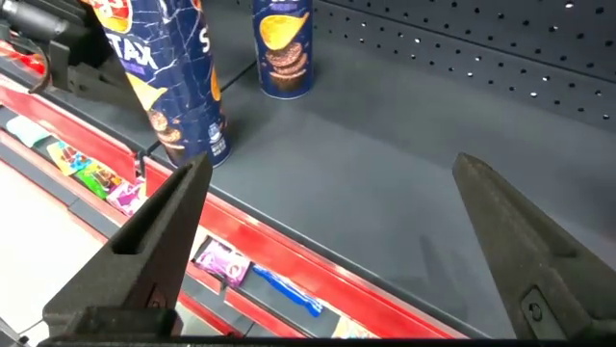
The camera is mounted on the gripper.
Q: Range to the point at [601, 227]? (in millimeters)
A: The depth is 281 mm.
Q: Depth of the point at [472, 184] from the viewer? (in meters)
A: 0.111 m, roughly.
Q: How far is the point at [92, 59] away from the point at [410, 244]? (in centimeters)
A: 37.1 cm or so.
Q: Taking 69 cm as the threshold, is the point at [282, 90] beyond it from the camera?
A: nope
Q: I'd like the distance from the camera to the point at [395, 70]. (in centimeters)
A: I'd estimate 41.7 cm.
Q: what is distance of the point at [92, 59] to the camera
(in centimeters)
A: Estimated at 33.6 cm.
